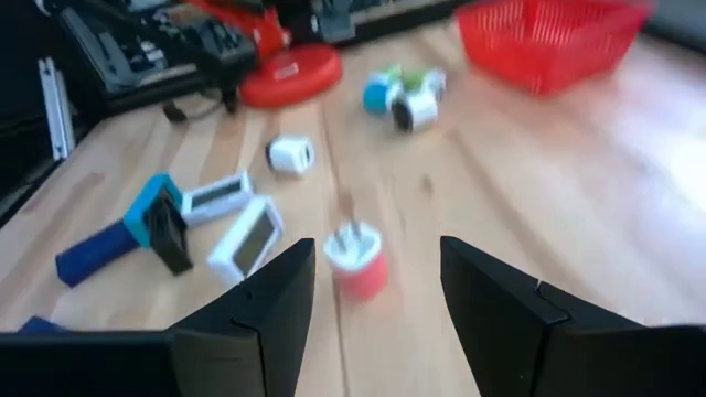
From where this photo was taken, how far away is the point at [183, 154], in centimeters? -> 42.6cm
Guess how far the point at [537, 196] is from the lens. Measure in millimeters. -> 249mm
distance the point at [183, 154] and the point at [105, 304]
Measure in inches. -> 8.1in
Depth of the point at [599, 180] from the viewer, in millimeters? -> 247mm
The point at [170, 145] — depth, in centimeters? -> 45.8cm
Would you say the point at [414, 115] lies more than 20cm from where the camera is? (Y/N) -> Y
